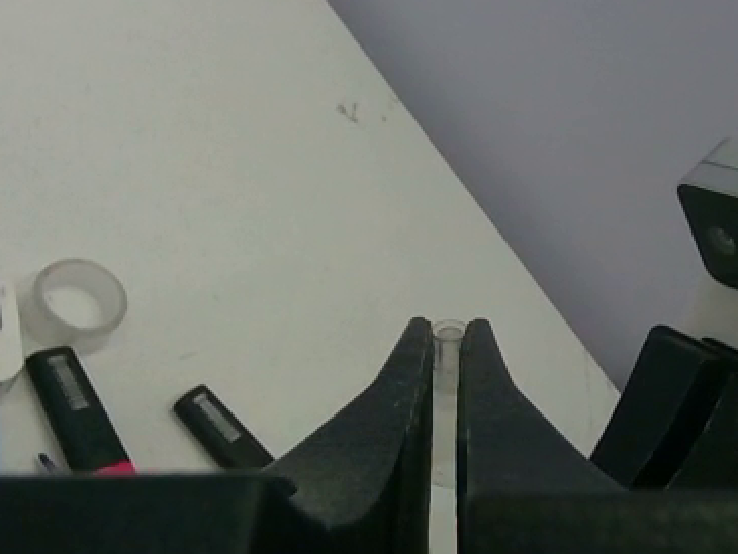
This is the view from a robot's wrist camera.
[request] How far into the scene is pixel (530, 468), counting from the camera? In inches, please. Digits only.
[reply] 3.2
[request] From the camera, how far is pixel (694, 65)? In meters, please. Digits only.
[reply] 0.689
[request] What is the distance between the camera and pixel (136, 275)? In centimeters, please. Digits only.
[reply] 51.1
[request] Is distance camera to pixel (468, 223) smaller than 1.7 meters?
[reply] yep
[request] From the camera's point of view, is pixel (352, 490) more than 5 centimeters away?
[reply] yep
